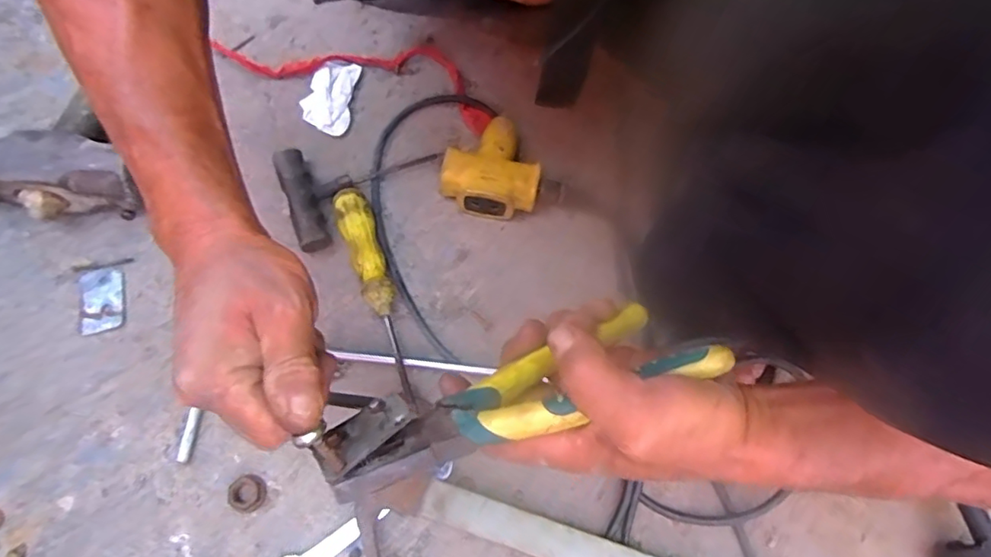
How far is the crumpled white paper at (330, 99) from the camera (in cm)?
55.2
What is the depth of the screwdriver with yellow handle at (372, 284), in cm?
46.8
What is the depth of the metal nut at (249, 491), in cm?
42.0
